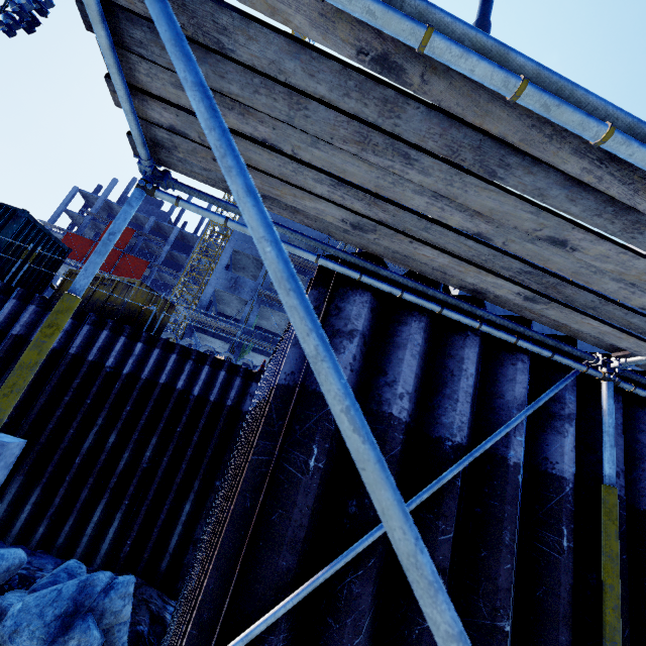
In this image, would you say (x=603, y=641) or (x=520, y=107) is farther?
(x=603, y=641)

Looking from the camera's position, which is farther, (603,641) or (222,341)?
(222,341)

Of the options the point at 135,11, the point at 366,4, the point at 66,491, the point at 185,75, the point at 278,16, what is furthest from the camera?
the point at 66,491

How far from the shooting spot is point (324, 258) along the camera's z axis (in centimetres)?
240

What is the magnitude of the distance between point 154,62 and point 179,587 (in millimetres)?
10586

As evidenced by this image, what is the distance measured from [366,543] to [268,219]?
2.09 metres

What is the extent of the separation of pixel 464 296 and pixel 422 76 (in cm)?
196

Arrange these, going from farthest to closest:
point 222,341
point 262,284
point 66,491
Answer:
point 262,284
point 222,341
point 66,491

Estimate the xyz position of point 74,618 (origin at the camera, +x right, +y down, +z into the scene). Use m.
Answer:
(-3.79, 4.50, 4.92)

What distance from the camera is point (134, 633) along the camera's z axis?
20.0ft

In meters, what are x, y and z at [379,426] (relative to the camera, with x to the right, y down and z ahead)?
(0.41, 0.75, 2.34)

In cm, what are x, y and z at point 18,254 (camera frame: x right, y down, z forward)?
(-1033, -231, 1096)

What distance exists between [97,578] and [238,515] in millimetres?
5296

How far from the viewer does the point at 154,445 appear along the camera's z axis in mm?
8820

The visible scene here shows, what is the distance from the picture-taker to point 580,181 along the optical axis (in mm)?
1466

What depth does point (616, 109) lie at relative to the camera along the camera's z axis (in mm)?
1141

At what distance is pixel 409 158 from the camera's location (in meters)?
1.61

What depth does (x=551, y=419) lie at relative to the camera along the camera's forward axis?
2.73 metres

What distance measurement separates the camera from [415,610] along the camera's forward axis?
6.73ft

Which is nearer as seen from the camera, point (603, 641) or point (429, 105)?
point (429, 105)

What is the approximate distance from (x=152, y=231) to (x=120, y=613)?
60.1m

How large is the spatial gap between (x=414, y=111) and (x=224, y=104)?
3.09 feet

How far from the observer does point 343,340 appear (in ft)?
7.89
